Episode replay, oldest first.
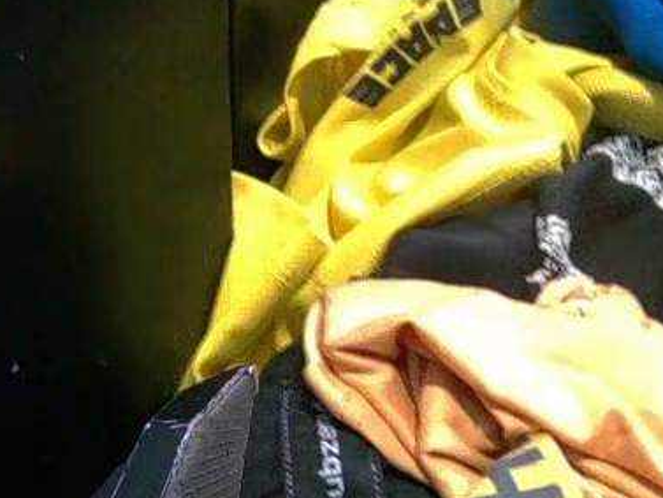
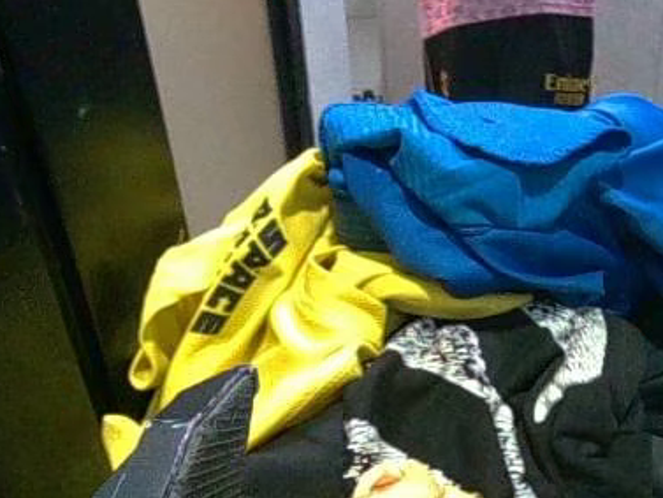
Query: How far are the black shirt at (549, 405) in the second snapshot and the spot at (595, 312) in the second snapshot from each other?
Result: 2.1 in
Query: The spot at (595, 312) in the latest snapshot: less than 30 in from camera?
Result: Yes
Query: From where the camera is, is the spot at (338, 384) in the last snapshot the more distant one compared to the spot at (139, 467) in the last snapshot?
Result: Yes
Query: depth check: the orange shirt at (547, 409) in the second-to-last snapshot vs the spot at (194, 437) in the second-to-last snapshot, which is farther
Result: The orange shirt at (547, 409) in the second-to-last snapshot
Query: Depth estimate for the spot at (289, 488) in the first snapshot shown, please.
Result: 6.1 in
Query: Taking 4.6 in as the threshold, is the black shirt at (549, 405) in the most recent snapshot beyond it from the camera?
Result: Yes
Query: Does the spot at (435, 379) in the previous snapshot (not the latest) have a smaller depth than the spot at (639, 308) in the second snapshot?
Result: Yes
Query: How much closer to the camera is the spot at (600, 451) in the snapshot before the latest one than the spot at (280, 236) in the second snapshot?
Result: 7.6 in
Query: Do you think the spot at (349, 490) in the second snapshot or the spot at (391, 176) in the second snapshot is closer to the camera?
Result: The spot at (349, 490) in the second snapshot
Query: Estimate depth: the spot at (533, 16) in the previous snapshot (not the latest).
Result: 11.7 in
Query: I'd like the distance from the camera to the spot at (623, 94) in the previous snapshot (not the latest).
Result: 10.0 in
